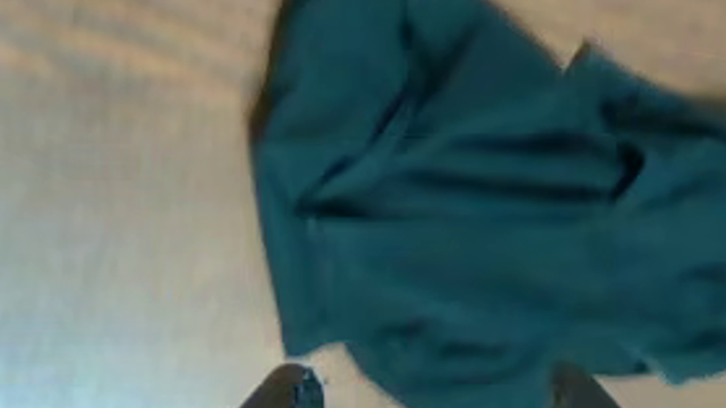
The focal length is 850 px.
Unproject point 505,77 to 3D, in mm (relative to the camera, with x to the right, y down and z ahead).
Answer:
(68, -61, 399)

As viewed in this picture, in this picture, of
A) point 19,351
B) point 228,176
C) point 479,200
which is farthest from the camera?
point 479,200

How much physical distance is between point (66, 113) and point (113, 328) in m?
0.088

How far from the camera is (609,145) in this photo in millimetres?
423

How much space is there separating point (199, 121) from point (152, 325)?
0.086m

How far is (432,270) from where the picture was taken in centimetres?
40.0

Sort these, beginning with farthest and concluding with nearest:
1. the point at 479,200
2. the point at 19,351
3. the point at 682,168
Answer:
1. the point at 682,168
2. the point at 479,200
3. the point at 19,351

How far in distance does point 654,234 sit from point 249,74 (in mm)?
220

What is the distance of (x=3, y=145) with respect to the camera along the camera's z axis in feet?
1.088

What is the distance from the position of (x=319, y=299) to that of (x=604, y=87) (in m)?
0.182

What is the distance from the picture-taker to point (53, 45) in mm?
335

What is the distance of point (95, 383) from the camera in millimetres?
357

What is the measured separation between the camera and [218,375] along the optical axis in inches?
14.83

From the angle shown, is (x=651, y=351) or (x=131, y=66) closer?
(x=131, y=66)

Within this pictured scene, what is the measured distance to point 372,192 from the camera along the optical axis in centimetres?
38.4

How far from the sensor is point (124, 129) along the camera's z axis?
0.349 m

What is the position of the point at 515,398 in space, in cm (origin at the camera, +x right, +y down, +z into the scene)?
(7.6, 9.5, 42.9)

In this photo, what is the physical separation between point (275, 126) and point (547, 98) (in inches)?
5.37

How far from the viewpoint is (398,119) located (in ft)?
1.234

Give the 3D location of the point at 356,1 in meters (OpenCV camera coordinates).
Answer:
(-0.003, -0.092, 0.380)

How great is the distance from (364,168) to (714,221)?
0.193 meters

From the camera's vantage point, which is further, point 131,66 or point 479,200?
point 479,200

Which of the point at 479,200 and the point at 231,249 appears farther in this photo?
the point at 479,200
